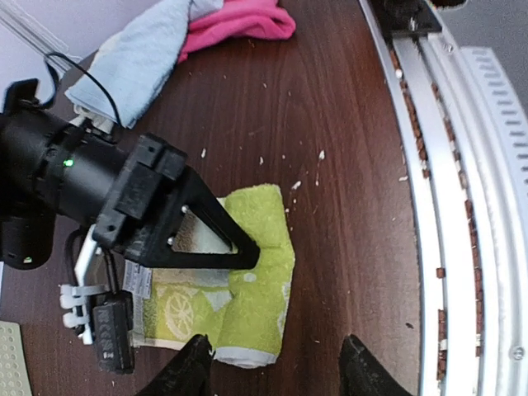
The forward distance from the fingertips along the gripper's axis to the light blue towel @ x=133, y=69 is 12.2in.
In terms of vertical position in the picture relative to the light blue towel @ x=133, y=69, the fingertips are further down.
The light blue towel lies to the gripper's left.
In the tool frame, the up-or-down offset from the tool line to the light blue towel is 5.0in up.
